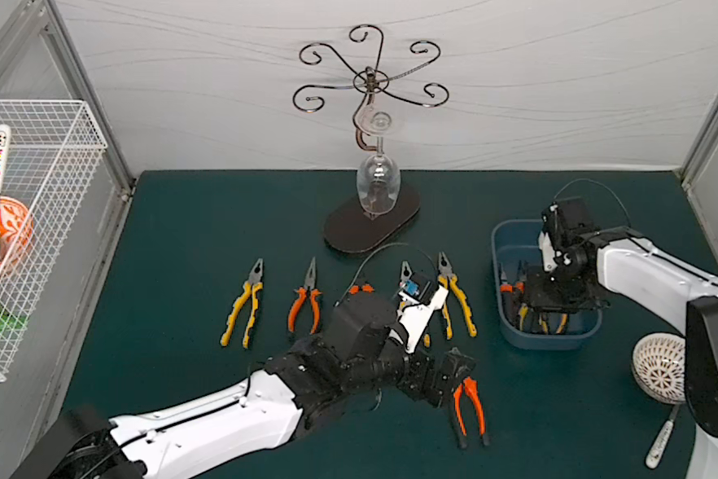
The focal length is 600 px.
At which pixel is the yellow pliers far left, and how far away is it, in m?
(252, 288), 1.043 m
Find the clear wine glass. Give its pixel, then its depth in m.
(377, 183), 0.977 m
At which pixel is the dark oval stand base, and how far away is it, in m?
(351, 231), 1.120 m
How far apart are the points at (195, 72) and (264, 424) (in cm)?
73.2
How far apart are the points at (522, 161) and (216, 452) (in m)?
0.92
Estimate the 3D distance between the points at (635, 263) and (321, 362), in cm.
36.7
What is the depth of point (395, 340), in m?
0.75
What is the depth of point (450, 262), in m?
1.09
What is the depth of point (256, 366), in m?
0.61
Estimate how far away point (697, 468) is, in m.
0.61
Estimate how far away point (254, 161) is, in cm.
125.1
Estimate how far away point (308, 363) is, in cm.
66.6
